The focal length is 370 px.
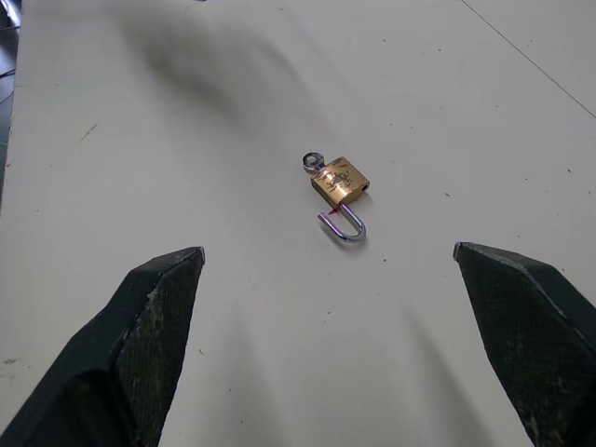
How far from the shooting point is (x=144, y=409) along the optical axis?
0.216 ft

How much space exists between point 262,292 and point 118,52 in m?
0.211

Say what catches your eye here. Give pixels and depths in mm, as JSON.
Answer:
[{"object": "padlock", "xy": [338, 182], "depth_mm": 201}]

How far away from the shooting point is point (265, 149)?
0.222 m

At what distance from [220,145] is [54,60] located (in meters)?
0.140

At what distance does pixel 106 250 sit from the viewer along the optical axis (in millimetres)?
177

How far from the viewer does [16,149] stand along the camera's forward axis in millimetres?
207

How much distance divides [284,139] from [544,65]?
0.771 ft

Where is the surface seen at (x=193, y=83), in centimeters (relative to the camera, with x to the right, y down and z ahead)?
(-6.7, -9.5, 25.2)

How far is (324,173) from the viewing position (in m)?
0.204

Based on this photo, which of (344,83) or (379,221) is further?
(344,83)

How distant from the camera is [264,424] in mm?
137

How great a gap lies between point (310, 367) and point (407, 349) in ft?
0.143

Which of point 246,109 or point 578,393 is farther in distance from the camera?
point 246,109

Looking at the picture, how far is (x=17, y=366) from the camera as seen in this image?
14.7cm

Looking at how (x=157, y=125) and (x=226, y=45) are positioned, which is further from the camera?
(x=226, y=45)

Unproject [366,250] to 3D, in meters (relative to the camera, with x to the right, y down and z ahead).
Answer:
(0.039, 0.015, 0.189)

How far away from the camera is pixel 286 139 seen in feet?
0.751
